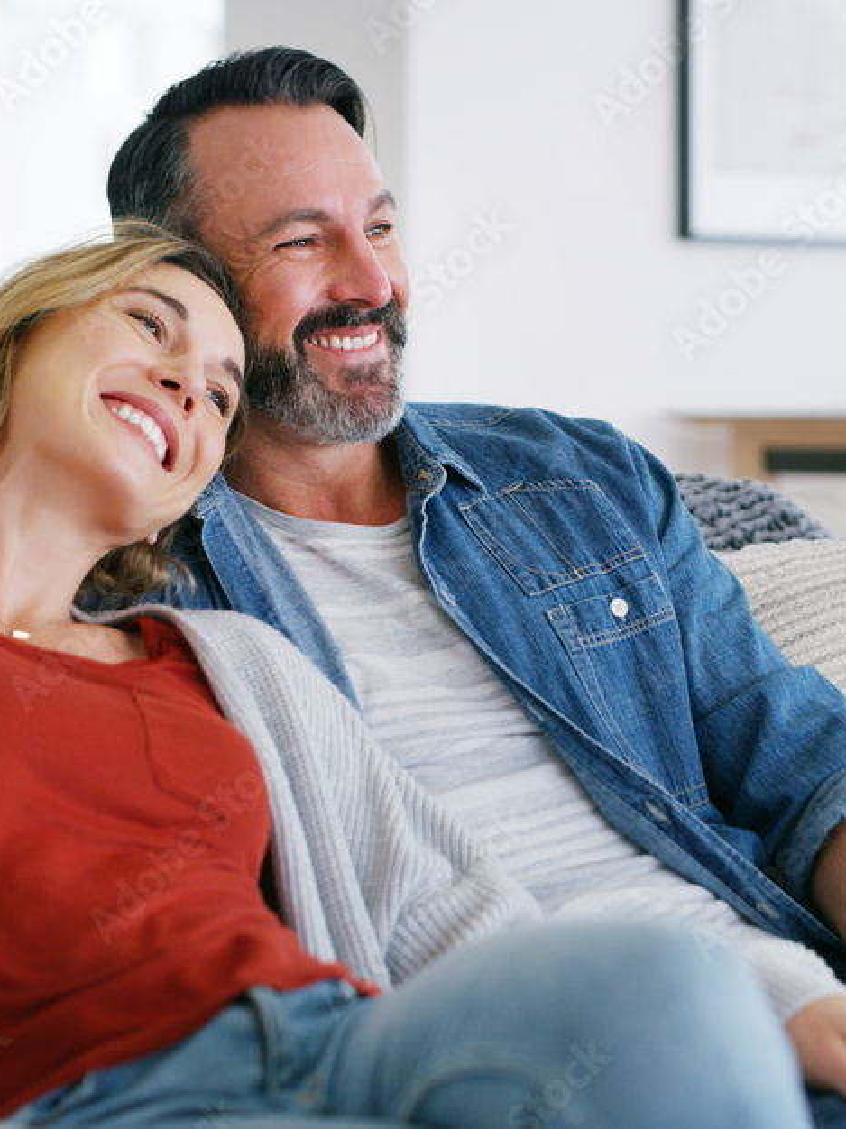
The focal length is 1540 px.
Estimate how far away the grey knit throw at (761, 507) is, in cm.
173.3
